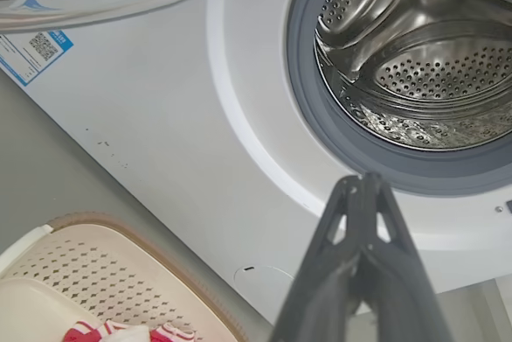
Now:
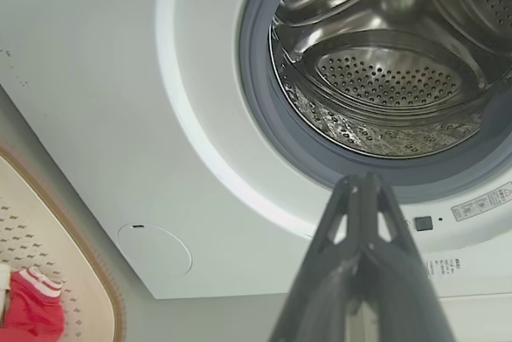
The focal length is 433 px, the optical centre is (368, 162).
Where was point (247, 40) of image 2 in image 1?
[296, 71]
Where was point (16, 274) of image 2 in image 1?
[154, 332]
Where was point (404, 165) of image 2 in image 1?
[483, 151]
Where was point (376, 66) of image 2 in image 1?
[433, 61]
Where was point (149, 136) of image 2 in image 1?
[237, 184]
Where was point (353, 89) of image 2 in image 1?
[417, 91]
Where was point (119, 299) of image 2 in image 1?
[244, 338]
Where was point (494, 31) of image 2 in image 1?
out of view
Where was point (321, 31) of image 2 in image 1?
[371, 44]
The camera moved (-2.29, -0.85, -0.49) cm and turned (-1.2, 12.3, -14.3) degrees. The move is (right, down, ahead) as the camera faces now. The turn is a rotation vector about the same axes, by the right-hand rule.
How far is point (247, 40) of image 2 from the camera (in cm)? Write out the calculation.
Match in image 1: (296, 71)
Lens distortion: small
With the camera's turn undone = (296, 71) rotated by (1.2, -12.3, 14.3) degrees = (224, 28)
Parallax in x = 224 - 247 = -23 px
Pixels from centre = 224 - 368 = -144 px
Depth = (focal length · move right - pixels from centre · move ahead) / parallax = (433 · (-2.29) - (-144) · (-0.49)) / (-23) = (-991.57 - 70.56) / (-23) = -1062.13 / (-23) = 46.2 cm
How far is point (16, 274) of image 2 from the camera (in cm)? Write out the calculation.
Match in image 1: (154, 332)
Lens distortion: too large to triangulate
Depth ≈ 43.9 cm
